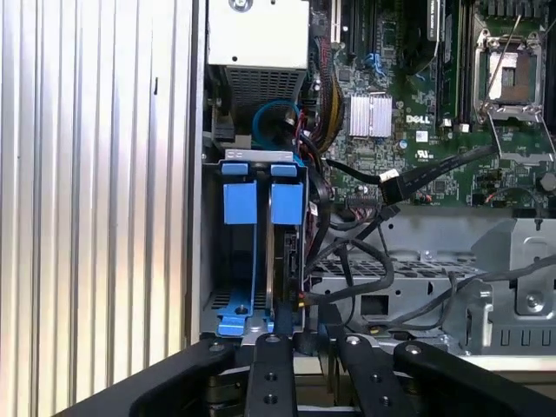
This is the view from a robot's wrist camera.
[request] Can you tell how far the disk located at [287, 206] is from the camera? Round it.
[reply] 22 centimetres
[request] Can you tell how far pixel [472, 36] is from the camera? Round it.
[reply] 36 centimetres
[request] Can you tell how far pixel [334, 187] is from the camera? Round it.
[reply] 36 centimetres
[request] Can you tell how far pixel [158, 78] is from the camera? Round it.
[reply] 37 centimetres
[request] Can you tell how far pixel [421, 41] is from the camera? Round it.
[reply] 30 centimetres
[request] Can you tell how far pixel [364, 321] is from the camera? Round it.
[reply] 28 centimetres
